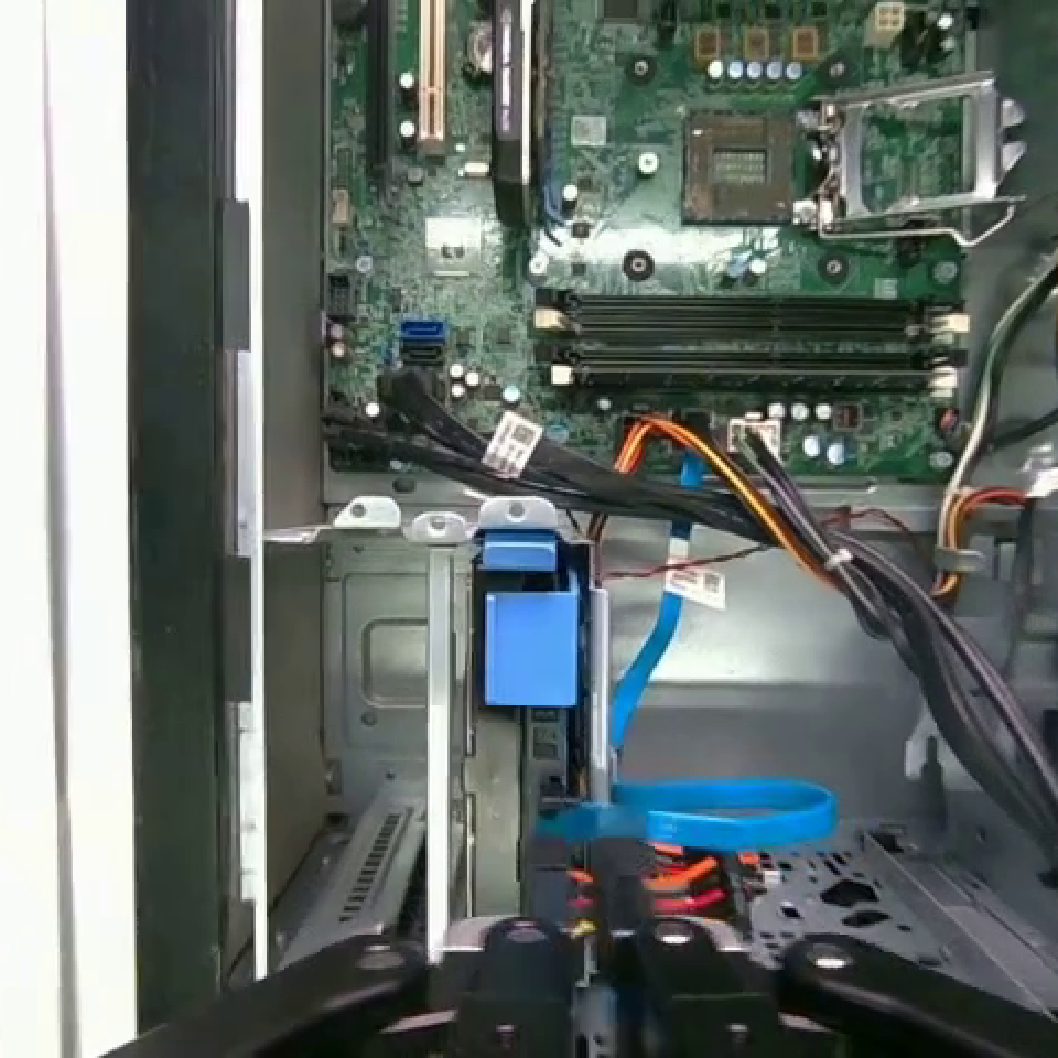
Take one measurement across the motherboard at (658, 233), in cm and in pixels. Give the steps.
Actual span ≈ 24.4 cm
Edges: (329, 226), (957, 240)
Apparent span = √((957 - 329)² + (240 - 226)²) = 628 px
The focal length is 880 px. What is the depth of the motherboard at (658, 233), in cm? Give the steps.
Distance from the camera = focal length · actual span / apparent span = 880 · 24.4 / 628 = 34.2 cm
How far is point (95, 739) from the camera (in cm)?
36.7
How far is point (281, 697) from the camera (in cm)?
28.8
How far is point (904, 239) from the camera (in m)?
0.336
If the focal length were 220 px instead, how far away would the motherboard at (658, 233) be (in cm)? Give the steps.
Distance from the camera = focal length · actual span / apparent span = 220 · 24.4 / 628 = 8.5 cm
